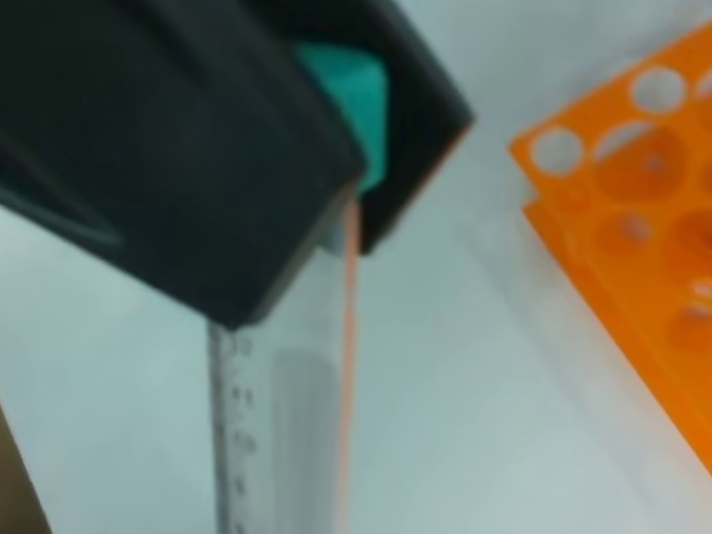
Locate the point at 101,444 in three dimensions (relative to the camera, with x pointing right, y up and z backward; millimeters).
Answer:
(-96, -67, -391)

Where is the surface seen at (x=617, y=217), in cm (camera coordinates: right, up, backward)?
(7.7, 1.5, -31.1)

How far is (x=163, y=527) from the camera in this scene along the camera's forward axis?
376 mm

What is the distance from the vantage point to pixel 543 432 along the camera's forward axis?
35.8cm

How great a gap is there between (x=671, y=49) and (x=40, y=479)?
0.269 meters

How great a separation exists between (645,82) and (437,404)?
12.9cm

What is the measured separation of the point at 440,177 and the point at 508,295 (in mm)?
54

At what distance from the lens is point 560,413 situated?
0.359 metres

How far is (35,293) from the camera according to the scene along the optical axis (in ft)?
1.373

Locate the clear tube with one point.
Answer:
[281, 479]

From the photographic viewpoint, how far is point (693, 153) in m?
0.315

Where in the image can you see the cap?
(349, 106)

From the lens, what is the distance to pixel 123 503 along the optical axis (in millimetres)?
382

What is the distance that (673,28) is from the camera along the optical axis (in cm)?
39.3

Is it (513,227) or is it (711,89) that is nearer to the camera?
(711,89)

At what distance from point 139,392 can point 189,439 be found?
2.8 cm

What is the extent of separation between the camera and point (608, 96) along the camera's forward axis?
0.320 m

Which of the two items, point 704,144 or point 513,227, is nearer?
point 704,144

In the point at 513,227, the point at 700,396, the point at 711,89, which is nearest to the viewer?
the point at 700,396
